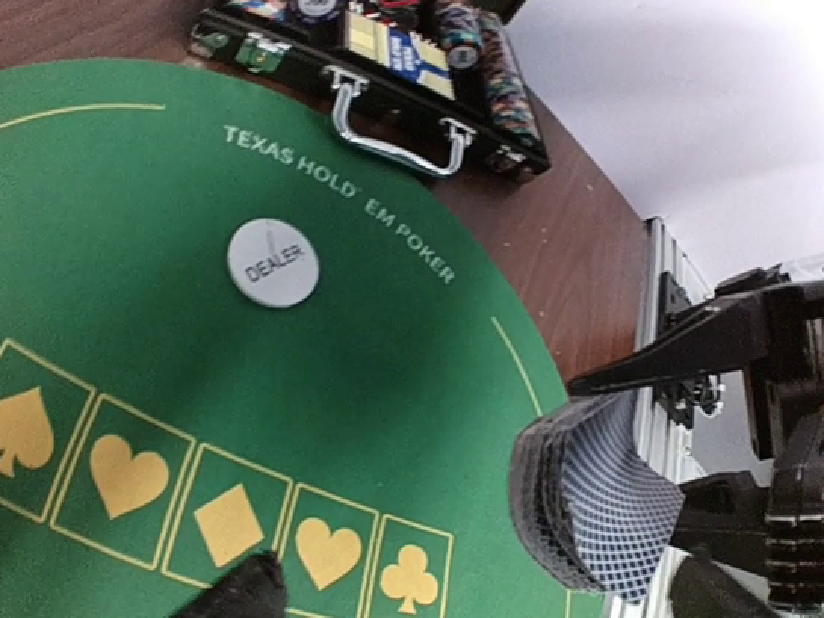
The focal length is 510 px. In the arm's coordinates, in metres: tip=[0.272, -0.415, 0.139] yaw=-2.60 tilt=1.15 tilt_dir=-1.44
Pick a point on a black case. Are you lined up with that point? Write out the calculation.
Black case: pixel (289, 52)
Going straight down, the gripper lands at: (268, 584)
Offset right in the picture: about -0.069 m (measured parallel to the ground, though from here the point appears right of the landing spot)
Offset up in the picture: about 0.270 m
Picture right, in the arm's axes = (cos(yaw), sin(yaw)) = (cos(-2.60), sin(-2.60)) = (-0.857, -0.516)
Picture up, in the arm's axes = (-sin(yaw), cos(yaw)) = (0.516, -0.857)
Move = offset right * picture right + offset up * picture up = -0.069 * (-0.857, -0.516) + 0.270 * (0.516, -0.857) = (0.198, -0.196) m
Goal = tip + move = (0.272, -0.415) + (0.198, -0.196) = (0.470, -0.611) m
Distance to move = sqrt(0.198^2 + (-0.196)^2) = 0.279 m
Lined up (within 0.02 m)? 0.279 >= 0.02, so no
